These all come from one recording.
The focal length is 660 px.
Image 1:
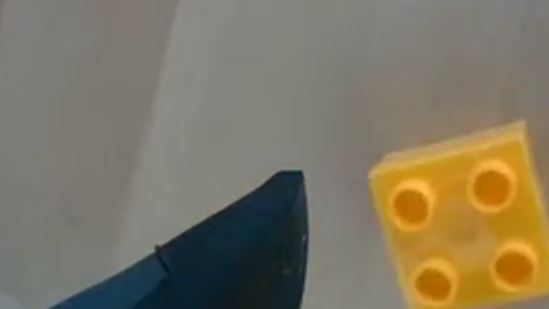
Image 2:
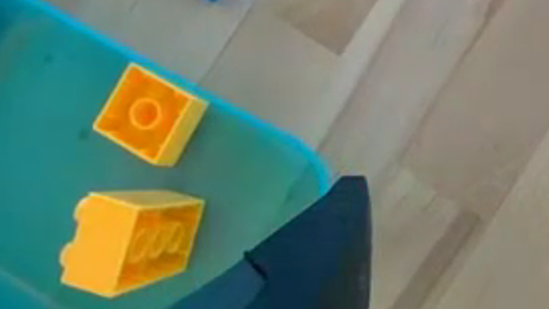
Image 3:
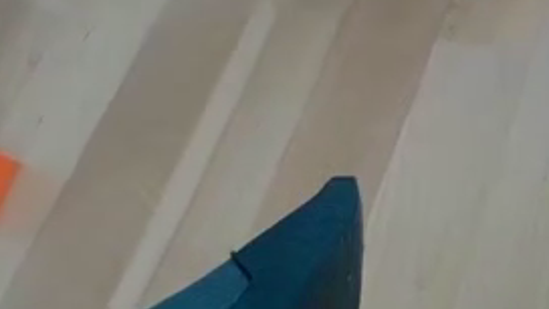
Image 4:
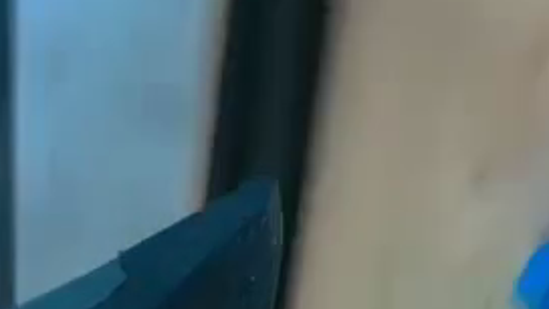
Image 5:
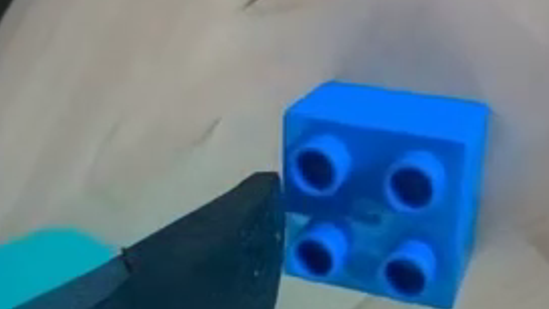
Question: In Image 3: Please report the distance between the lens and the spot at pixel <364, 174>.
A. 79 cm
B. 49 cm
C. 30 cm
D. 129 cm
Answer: C. 30 cm

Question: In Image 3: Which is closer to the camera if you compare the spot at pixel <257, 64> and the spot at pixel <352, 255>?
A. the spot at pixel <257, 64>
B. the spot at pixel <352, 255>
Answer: B. the spot at pixel <352, 255>

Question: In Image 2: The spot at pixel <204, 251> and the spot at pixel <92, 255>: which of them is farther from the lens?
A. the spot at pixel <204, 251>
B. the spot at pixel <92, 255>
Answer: A. the spot at pixel <204, 251>

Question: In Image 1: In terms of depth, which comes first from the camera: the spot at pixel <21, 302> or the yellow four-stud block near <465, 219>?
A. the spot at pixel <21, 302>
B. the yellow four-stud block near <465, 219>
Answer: B. the yellow four-stud block near <465, 219>

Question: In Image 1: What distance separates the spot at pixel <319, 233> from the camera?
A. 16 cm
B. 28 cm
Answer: A. 16 cm

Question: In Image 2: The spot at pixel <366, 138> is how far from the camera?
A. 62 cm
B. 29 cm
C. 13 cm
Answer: B. 29 cm

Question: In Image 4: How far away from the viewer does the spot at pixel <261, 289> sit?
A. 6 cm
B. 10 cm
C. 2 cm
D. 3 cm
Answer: B. 10 cm

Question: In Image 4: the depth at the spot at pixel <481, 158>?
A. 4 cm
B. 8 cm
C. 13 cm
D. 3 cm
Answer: C. 13 cm

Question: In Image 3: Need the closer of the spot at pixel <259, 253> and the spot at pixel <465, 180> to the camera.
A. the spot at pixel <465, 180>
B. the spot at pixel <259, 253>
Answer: B. the spot at pixel <259, 253>

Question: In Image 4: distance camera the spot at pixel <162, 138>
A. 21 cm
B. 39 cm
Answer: A. 21 cm

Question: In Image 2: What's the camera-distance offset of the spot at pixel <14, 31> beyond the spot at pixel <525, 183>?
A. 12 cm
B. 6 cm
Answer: B. 6 cm

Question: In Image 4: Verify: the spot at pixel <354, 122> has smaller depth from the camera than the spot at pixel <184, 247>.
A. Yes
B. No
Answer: B. No

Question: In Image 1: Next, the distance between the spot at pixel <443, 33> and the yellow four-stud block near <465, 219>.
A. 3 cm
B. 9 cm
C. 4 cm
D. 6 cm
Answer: C. 4 cm

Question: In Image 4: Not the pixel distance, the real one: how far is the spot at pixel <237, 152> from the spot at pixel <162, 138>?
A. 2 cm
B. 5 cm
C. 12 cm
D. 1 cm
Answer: B. 5 cm

